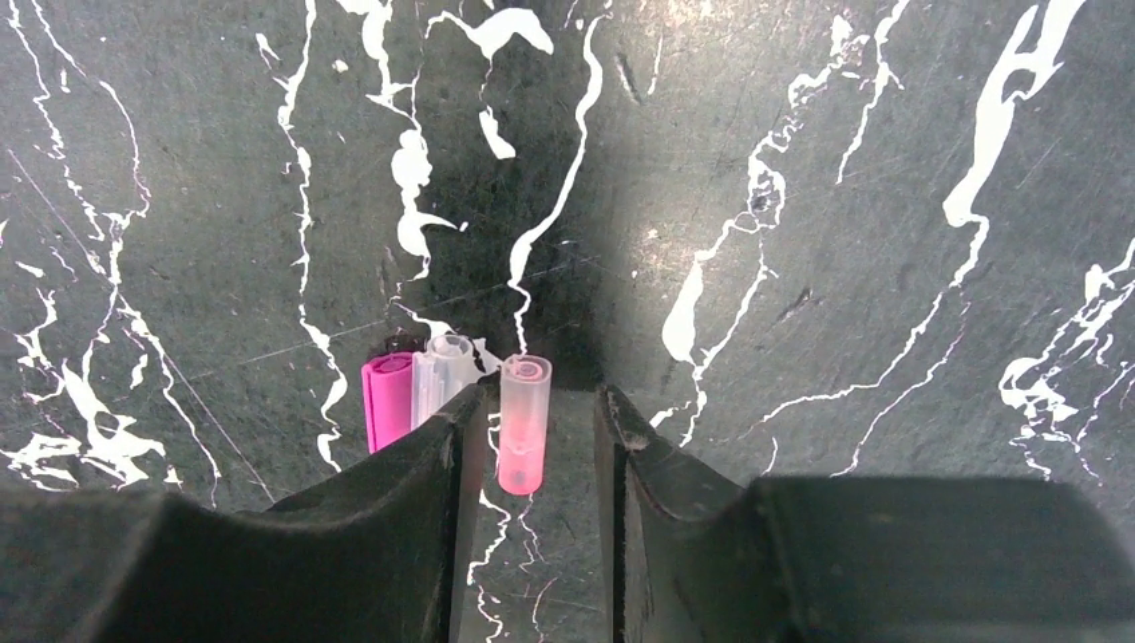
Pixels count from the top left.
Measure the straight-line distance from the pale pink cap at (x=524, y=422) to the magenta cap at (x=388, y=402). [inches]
1.4 inches.
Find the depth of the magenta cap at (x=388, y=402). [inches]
5.6 inches.
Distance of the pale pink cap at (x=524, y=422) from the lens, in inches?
6.0 inches.
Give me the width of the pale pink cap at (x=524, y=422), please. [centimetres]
1.2 centimetres.
